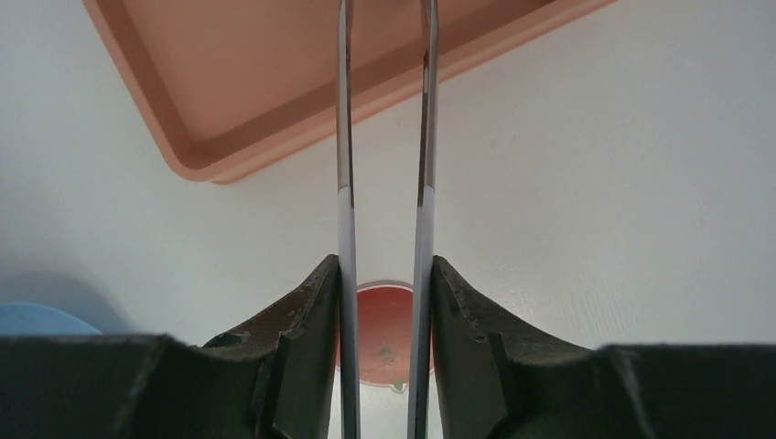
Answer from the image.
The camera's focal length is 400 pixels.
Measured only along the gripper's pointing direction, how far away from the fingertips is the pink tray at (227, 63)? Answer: 0.137 m
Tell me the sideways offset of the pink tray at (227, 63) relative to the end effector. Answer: 0.095 m to the left
